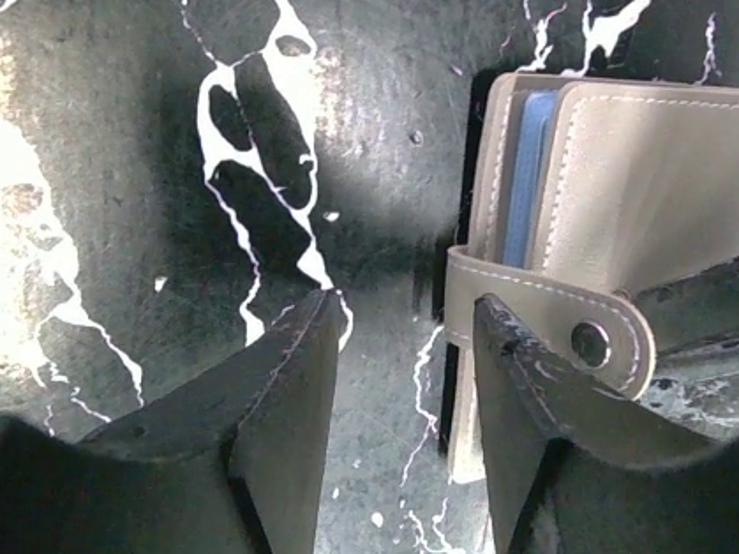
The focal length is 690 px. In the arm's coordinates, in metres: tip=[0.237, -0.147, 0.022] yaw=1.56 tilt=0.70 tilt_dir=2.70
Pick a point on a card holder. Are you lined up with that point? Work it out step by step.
Card holder: pixel (658, 173)
Spot straight below the gripper: (382, 287)
Offset right in the image ≈ 0.056 m
Offset up in the image ≈ 0.030 m
Image right, in the arm's axes = (cos(yaw), sin(yaw)) = (cos(1.56), sin(1.56)) = (0.011, 1.000)
Image up, in the arm's axes = (-sin(yaw), cos(yaw)) = (-1.000, 0.011)
Move = offset right × image right + offset up × image up = 0.056 × (0.011, 1.000) + 0.030 × (-1.000, 0.011) = (-0.029, 0.056) m
Target = tip + move = (0.237, -0.147) + (-0.029, 0.056) = (0.208, -0.091) m
Length of the move = √((-0.029)² + 0.056²) = 0.063 m
Lined up (within 0.02 m)? 0.063 ≥ 0.02, so no
